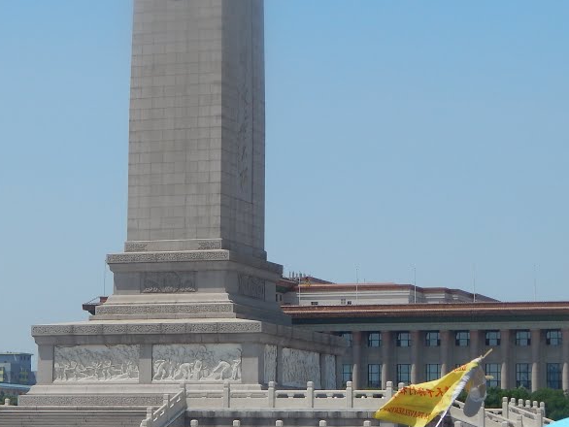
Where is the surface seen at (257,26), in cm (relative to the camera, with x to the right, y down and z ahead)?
(-98, -686, 6007)

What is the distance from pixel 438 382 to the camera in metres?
16.8

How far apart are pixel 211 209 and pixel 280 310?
18.5 ft

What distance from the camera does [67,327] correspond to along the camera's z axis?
55486mm

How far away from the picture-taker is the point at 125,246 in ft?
188

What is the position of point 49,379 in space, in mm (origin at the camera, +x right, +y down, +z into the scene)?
(-7950, 5621, 55469)

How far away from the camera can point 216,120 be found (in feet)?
187

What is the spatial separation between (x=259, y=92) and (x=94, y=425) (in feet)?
51.4

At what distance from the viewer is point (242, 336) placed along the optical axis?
176ft

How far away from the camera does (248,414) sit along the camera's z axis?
165 feet

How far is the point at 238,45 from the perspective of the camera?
58.2 meters

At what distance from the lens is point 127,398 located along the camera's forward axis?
53125 millimetres

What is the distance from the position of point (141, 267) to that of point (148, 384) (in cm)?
451

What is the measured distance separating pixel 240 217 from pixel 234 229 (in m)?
0.69

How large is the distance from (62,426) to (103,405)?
10.0 feet

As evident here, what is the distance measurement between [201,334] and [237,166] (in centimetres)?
697

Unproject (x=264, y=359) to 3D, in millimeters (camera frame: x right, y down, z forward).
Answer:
(-658, 4802, 54212)

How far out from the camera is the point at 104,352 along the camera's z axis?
181ft
